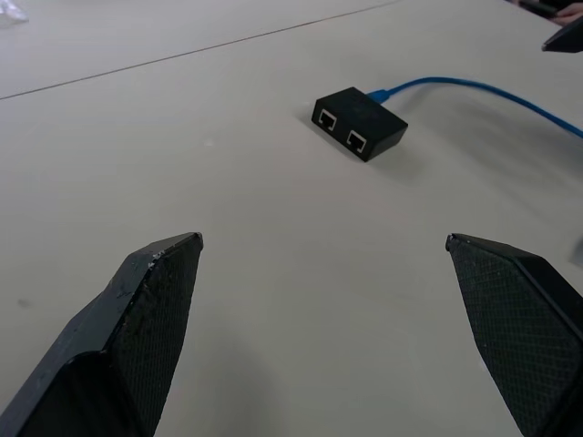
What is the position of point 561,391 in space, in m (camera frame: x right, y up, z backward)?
(0.046, -0.029, -0.060)

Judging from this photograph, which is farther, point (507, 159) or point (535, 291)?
point (507, 159)

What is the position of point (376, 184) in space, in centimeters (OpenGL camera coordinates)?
(5.6, 2.3, -23.6)

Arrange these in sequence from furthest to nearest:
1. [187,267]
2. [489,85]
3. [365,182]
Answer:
[489,85], [365,182], [187,267]

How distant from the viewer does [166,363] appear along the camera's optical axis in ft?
0.242

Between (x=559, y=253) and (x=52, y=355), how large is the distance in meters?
0.274

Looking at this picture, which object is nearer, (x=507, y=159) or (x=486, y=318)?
(x=486, y=318)

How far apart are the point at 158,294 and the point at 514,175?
29.3 centimetres

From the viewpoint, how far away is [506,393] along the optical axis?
0.239ft

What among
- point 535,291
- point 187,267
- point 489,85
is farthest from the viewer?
point 489,85

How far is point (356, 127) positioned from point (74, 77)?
0.192 metres

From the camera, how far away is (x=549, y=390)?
0.062 meters

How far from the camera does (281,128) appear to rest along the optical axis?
254 millimetres

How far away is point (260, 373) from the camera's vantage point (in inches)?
4.07

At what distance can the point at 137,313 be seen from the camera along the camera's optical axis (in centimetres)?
6.3

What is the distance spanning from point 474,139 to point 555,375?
279mm

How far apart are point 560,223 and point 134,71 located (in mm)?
325

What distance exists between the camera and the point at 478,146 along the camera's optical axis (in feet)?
0.967

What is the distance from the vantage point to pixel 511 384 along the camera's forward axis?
2.83 inches

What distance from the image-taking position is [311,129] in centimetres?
26.1

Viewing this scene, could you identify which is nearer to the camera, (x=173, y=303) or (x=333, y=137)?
(x=173, y=303)

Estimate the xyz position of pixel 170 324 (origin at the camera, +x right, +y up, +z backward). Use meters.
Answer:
(-0.026, -0.023, -0.077)

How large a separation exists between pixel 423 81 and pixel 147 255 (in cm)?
34.0
